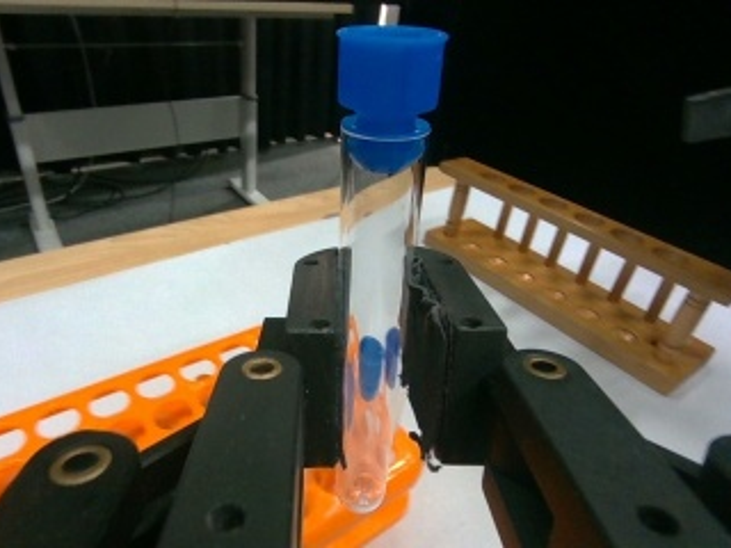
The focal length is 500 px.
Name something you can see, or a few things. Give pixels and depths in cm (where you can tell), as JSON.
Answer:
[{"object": "blue cap", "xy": [391, 71], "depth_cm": 6.1}, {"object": "clear test tube", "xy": [375, 263]}]

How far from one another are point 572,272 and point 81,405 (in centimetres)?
39.8

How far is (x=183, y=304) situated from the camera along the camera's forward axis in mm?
371

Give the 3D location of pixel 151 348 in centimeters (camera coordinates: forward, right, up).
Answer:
(32.7, -14.6, -5.1)

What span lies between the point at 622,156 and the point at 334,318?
3.730 feet

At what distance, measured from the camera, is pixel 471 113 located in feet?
4.556

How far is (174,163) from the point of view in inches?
85.73

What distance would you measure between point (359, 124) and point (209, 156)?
7.889ft

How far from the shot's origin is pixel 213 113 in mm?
1754

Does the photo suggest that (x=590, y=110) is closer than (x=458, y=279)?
No

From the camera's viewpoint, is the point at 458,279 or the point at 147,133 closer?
the point at 458,279

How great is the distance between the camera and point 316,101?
252.2 cm

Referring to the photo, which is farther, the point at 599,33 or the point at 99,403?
the point at 599,33

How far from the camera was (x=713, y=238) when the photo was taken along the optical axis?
94.6 cm

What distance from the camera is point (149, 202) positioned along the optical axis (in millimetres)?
1849

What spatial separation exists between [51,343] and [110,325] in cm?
3.9

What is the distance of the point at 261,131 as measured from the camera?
2.393 metres

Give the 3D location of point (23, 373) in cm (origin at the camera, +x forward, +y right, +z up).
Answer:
(29.4, -21.4, -6.3)
